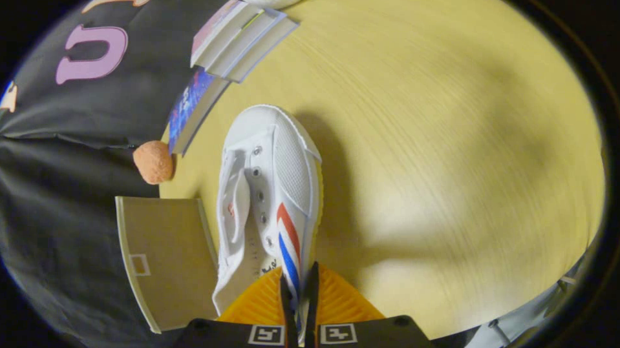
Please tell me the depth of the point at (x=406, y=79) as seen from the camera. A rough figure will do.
17 cm

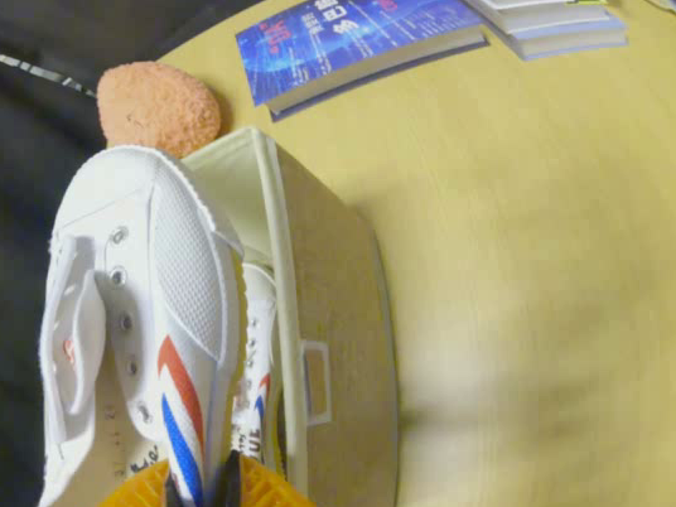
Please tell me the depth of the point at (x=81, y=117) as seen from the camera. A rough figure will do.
69 cm

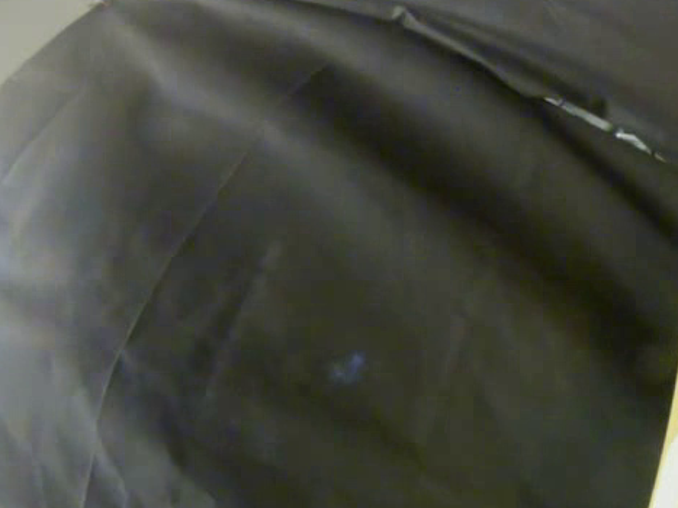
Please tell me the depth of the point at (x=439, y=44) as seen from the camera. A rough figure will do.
75 cm

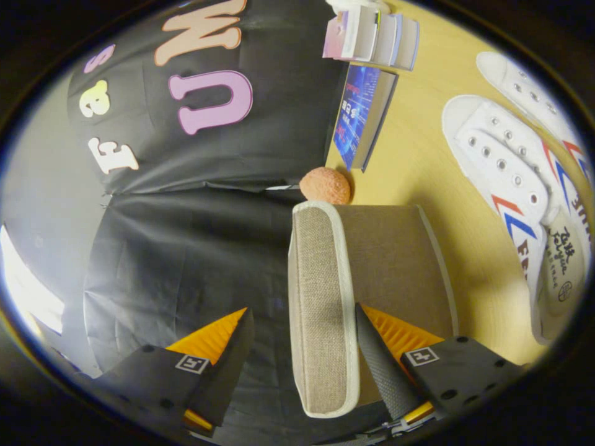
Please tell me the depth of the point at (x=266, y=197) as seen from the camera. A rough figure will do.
95 cm

